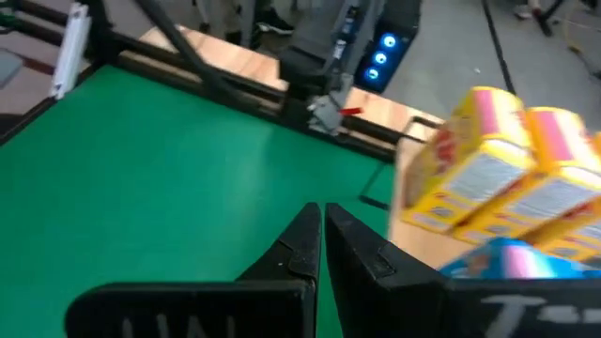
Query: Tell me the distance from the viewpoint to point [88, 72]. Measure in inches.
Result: 21.1 inches, roughly.
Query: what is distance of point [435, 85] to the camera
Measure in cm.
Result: The depth is 234.5 centimeters.
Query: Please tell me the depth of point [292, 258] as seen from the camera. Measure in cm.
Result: Depth: 6.6 centimeters.
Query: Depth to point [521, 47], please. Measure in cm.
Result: The depth is 302.1 centimeters.
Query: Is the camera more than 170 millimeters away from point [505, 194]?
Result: Yes
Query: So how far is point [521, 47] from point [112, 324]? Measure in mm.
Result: Around 3935 millimeters, point to point.
